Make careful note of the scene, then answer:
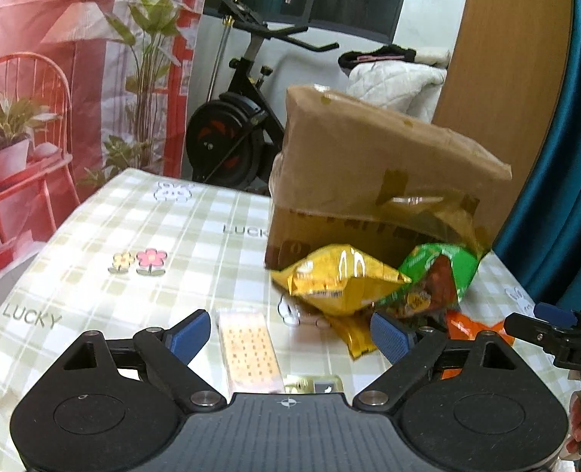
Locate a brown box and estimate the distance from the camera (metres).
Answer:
[372,172], 0.287 metres

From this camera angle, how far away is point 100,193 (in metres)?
0.436

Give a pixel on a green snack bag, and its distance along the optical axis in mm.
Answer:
(436,279), 244 mm

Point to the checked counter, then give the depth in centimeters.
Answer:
(105, 256), 31.7 centimeters

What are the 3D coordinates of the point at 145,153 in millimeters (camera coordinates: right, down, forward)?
(-545, -314, 943)

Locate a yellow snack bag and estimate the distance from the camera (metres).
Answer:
(341, 282), 0.251 metres

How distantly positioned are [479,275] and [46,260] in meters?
0.737

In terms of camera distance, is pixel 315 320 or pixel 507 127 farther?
pixel 507 127

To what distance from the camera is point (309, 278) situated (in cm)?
25.1

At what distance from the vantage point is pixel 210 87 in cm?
142.9

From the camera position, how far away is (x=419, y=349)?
0.080m

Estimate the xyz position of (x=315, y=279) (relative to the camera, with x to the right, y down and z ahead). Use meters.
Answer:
(0.022, 0.038, 0.252)

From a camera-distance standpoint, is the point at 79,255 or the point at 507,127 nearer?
the point at 79,255

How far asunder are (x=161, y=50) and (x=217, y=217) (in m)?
0.769

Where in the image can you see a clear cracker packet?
[250, 351]

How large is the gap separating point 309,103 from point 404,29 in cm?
119.9

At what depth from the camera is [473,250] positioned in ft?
0.877

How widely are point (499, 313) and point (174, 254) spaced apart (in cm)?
53.1

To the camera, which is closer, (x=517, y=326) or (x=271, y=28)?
(x=517, y=326)

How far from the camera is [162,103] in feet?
2.965

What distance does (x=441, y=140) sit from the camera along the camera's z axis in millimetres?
260

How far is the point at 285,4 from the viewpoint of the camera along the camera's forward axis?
1269 millimetres
